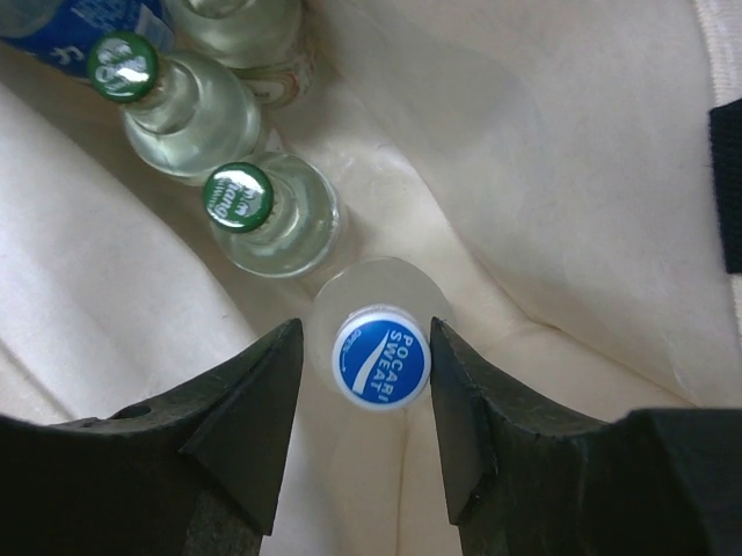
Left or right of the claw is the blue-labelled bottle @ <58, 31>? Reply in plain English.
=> Left!
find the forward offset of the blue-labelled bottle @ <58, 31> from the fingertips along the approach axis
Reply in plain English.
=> 111 mm or so.
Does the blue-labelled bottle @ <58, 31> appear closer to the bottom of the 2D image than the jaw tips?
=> No.
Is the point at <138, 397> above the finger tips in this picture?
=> No.
